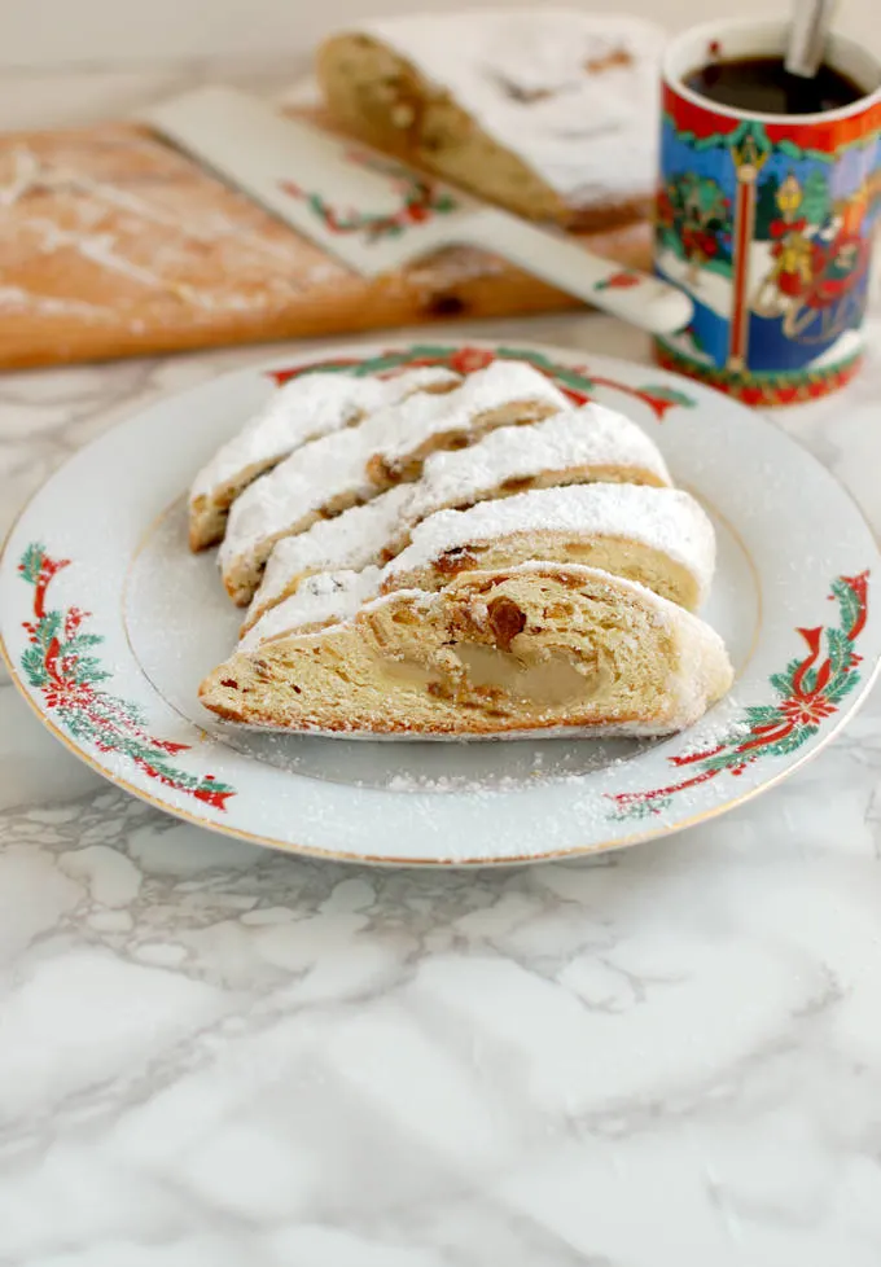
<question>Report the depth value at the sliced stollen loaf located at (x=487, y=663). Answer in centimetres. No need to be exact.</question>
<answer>63 cm.</answer>
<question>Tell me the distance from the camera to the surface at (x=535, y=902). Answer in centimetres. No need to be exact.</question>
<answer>62 cm.</answer>
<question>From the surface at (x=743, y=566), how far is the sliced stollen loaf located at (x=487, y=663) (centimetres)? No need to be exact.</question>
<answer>10 cm.</answer>
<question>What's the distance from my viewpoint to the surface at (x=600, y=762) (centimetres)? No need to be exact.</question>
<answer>62 cm.</answer>
